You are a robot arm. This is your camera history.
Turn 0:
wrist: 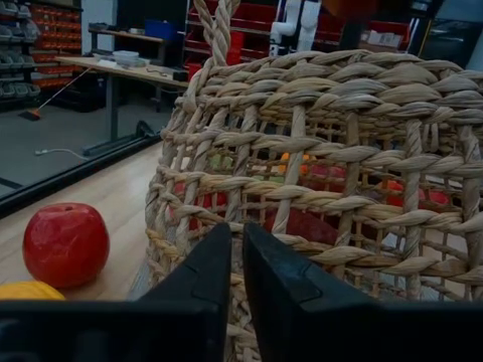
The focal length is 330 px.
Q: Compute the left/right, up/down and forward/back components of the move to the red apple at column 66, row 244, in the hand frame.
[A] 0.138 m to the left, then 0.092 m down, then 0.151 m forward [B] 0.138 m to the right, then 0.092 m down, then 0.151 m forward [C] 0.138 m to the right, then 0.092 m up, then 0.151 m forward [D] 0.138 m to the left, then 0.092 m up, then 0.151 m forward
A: [A] 0.138 m to the left, then 0.092 m down, then 0.151 m forward
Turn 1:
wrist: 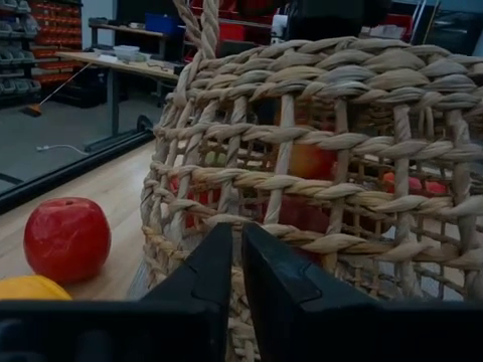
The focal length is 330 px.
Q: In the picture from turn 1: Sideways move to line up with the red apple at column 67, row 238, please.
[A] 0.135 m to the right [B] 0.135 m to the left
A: [B] 0.135 m to the left
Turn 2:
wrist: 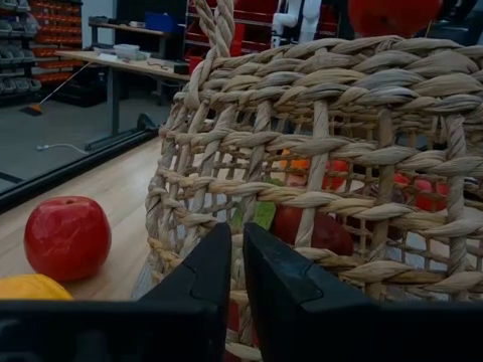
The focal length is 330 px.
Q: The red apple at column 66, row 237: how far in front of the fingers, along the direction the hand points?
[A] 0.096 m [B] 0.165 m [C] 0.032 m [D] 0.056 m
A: [B] 0.165 m
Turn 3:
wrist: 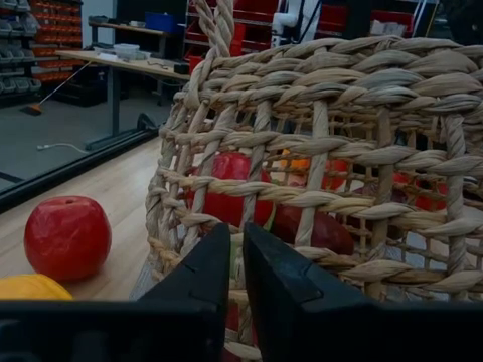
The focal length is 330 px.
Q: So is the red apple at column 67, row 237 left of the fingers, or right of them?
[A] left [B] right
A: [A] left
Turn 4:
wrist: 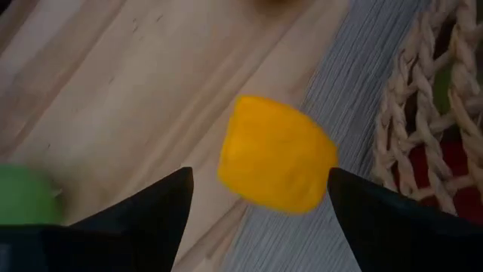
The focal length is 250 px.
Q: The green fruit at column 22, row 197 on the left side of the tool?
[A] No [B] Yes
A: [B] Yes
